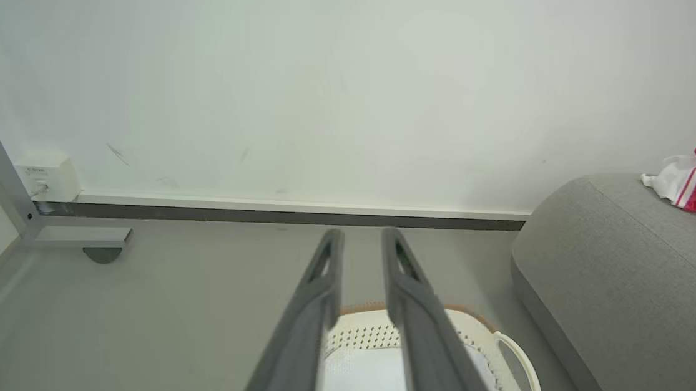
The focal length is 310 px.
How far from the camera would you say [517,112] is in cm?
72.0

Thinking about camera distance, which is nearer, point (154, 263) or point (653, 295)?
point (653, 295)

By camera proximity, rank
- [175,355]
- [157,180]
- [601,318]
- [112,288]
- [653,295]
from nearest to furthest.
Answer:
[653,295] < [601,318] < [175,355] < [112,288] < [157,180]

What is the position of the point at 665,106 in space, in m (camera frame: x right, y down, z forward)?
(0.825, -0.234, 0.747)

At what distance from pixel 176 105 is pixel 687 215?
0.92 meters

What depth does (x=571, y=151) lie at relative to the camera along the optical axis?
0.80m

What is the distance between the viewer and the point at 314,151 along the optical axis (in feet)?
2.37

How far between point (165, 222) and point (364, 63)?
2.000 feet

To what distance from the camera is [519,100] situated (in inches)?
27.62

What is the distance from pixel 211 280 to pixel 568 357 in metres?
0.71

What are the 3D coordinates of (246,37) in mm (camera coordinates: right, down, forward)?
(-188, -293, 577)

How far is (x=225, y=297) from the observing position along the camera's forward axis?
0.61 meters

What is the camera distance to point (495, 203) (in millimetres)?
879

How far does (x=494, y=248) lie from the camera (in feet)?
2.83

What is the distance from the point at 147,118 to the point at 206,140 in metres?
0.12

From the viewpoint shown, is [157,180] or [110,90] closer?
[110,90]

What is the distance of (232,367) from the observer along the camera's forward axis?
500 mm

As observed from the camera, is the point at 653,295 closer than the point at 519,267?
Yes

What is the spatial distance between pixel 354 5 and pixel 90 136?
0.60 meters

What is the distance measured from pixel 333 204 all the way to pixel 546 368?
1.946 ft

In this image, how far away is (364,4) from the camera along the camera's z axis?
568 mm

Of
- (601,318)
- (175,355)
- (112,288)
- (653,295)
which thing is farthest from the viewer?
(112,288)

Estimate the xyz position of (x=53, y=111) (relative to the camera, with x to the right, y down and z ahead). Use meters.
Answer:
(-0.592, -0.169, 0.608)
